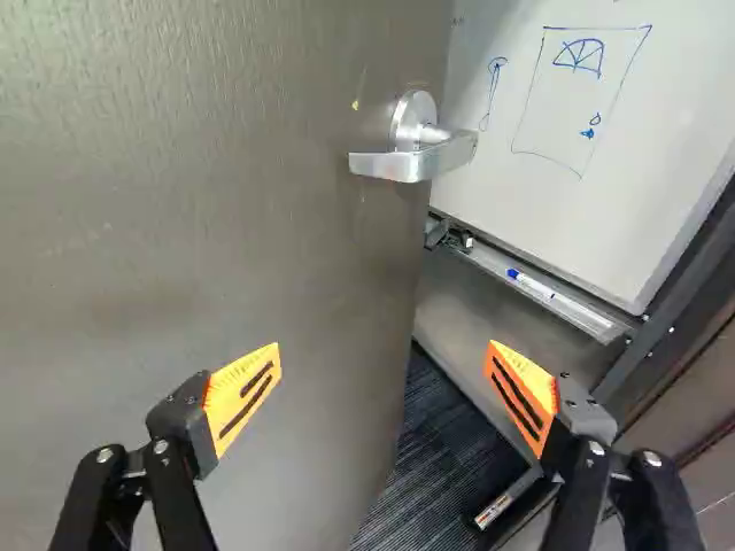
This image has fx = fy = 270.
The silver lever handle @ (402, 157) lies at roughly 22.0 centimeters from the camera.
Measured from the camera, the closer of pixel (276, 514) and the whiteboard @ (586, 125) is pixel (276, 514).
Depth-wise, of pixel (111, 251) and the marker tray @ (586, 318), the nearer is pixel (111, 251).
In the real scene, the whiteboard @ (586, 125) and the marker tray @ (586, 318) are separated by 36.8 centimeters, point to point.
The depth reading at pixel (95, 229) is 12.9 centimeters.
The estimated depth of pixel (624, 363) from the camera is 55.3 centimeters.
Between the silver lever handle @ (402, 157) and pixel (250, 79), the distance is 11.4 centimeters.
